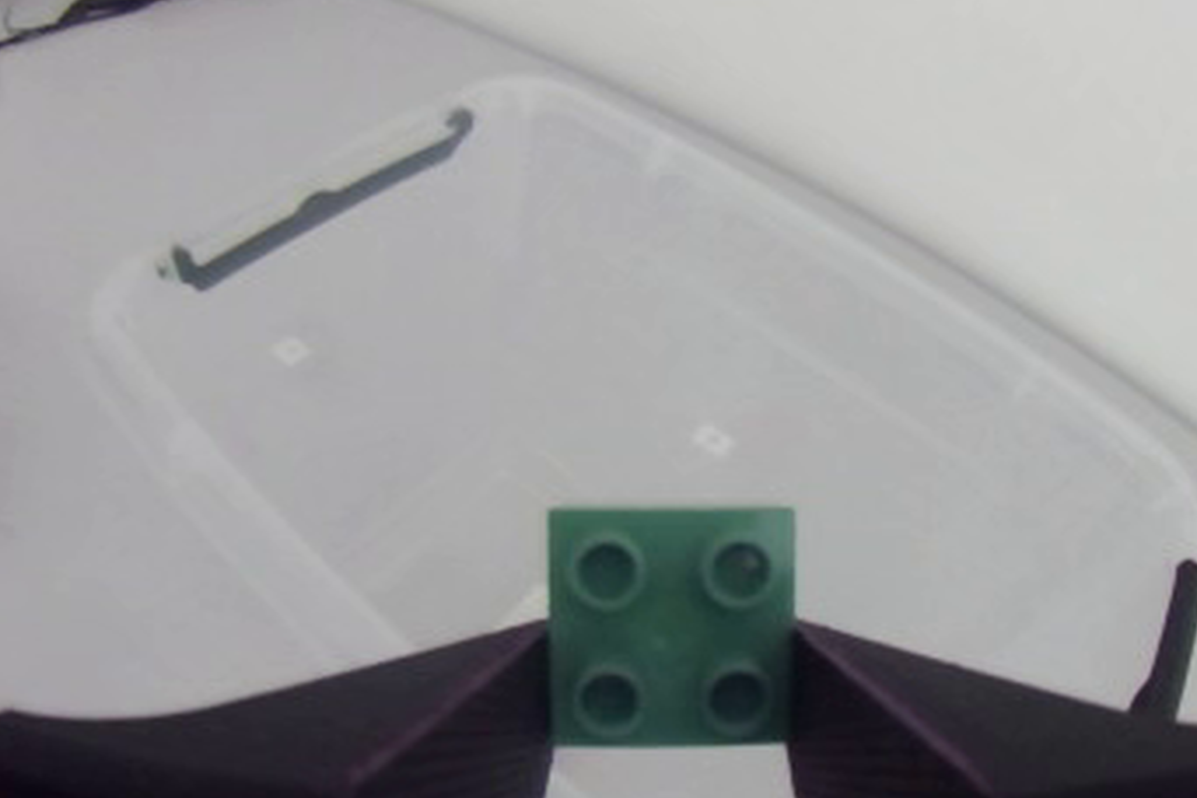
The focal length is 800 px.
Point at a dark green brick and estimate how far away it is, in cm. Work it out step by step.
Pixel: (673, 635)
Edge pixels: (672, 509), (672, 747)
Size in pixels = 747 − 509 = 238 px
Actual size ≈ 3.1 cm
Depth = focal length × actual size ÷ size in pixels = 800 × 3.1 ÷ 238 = 10.4 cm
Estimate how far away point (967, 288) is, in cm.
55.3
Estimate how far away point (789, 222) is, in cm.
24.7
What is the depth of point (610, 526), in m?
0.099
